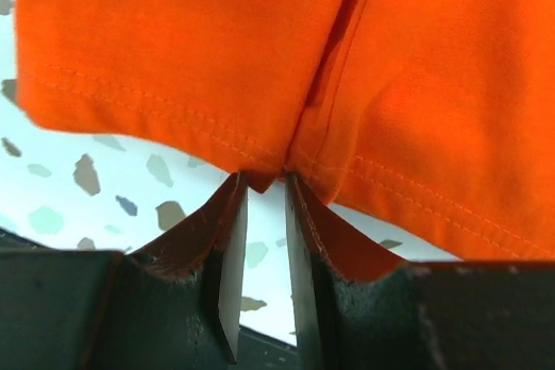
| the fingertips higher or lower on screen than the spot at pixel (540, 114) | lower |
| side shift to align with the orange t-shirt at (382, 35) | 33 mm right |
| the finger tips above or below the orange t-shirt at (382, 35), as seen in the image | below |
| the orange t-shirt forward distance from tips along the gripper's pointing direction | 15 mm |
